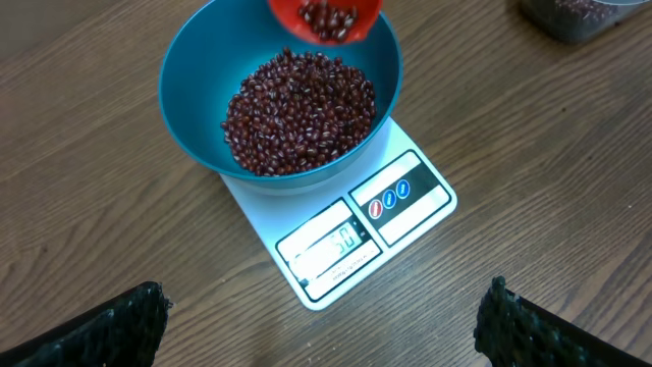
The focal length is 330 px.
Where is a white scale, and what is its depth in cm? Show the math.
Location: (336, 227)
Edges: (266, 247), (417, 146)
Span in the image = √((417 − 266)² + (247 − 146)²) = 182 px
Physical span ≈ 15.1 cm
Distance from the camera = focal length × physical span ÷ span in the image = 330 × 15.1 ÷ 182 = 27.4 cm
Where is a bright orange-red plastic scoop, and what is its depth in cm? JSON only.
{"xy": [292, 19], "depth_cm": 20.4}
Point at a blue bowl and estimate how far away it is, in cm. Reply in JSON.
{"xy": [231, 36], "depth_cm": 27.3}
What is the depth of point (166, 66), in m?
0.231
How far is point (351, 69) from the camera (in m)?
0.278
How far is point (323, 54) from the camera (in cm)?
29.4
